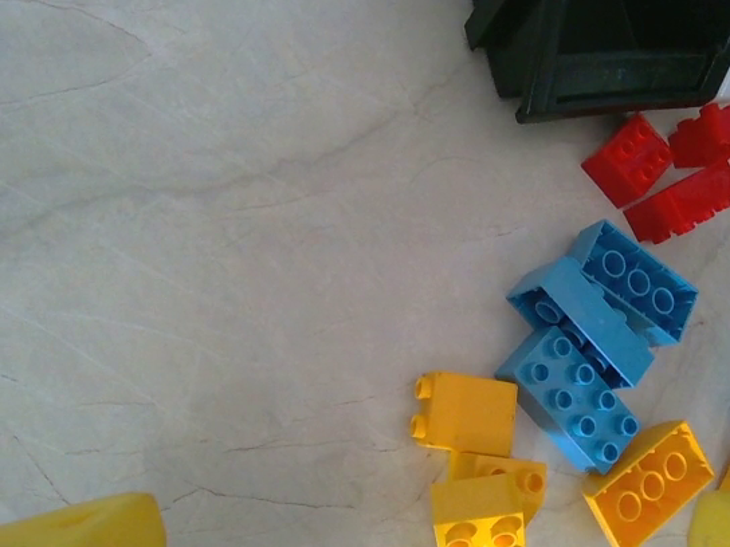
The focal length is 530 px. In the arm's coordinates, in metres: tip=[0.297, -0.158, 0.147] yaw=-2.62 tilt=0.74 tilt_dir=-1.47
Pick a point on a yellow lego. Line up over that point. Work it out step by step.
Yellow lego: at (663, 469)
Where the gripper would land: (313, 471)
Error right in the picture ~ 0.156 m
Error up in the picture ~ -0.003 m
Picture right, in the arm's axes = (cos(yaw), sin(yaw)) = (cos(-2.62), sin(-2.62)) = (-0.867, -0.498)
Picture up, in the arm's axes = (-sin(yaw), cos(yaw)) = (0.498, -0.867)
Move = error right * picture right + error up * picture up = 0.156 * (-0.867, -0.498) + (-0.003) * (0.498, -0.867) = (-0.137, -0.075) m
Goal = tip + move = (0.297, -0.158) + (-0.137, -0.075) = (0.160, -0.233) m
Length of the move = sqrt((-0.137)**2 + (-0.075)**2) = 0.156 m
Already lined up (within 0.02 m)? 0.156 >= 0.02, so no
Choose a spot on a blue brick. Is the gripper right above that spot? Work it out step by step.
Blue brick: at (565, 396)
Where the gripper would land: (313, 471)
Error right in the picture ~ 0.105 m
Error up in the picture ~ 0.030 m
Picture right, in the arm's axes = (cos(yaw), sin(yaw)) = (cos(-2.62), sin(-2.62)) = (-0.867, -0.498)
Picture up, in the arm's axes = (-sin(yaw), cos(yaw)) = (0.498, -0.867)
Move = error right * picture right + error up * picture up = 0.105 * (-0.867, -0.498) + 0.030 * (0.498, -0.867) = (-0.076, -0.078) m
Goal = tip + move = (0.297, -0.158) + (-0.076, -0.078) = (0.221, -0.236) m
Length of the move = sqrt((-0.076)**2 + (-0.078)**2) = 0.109 m
Lined up (within 0.02 m)? 0.109 >= 0.02, so no
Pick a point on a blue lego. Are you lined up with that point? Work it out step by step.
Blue lego: at (654, 298)
Where the gripper would land: (313, 471)
Error right in the picture ~ 0.163 m
Error up in the picture ~ 0.079 m
Picture right, in the arm's axes = (cos(yaw), sin(yaw)) = (cos(-2.62), sin(-2.62)) = (-0.867, -0.498)
Picture up, in the arm's axes = (-sin(yaw), cos(yaw)) = (0.498, -0.867)
Move = error right * picture right + error up * picture up = 0.163 * (-0.867, -0.498) + 0.079 * (0.498, -0.867) = (-0.102, -0.150) m
Goal = tip + move = (0.297, -0.158) + (-0.102, -0.150) = (0.195, -0.308) m
Length of the move = sqrt((-0.102)**2 + (-0.150)**2) = 0.181 m
Lined up (within 0.02 m)? 0.181 >= 0.02, so no
